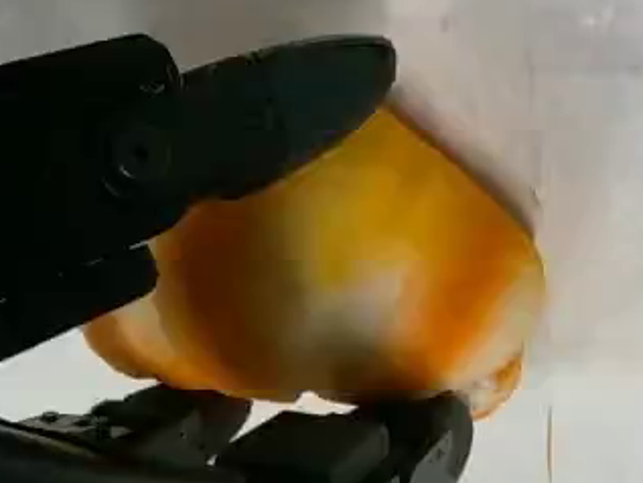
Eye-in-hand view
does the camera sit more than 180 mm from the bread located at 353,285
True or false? false
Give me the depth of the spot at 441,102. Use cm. 15.2 cm
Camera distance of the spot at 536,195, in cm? 16.2 cm
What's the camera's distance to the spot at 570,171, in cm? 15.6 cm
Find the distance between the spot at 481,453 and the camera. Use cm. 24.0 cm
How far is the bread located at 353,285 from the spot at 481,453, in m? 0.123 m
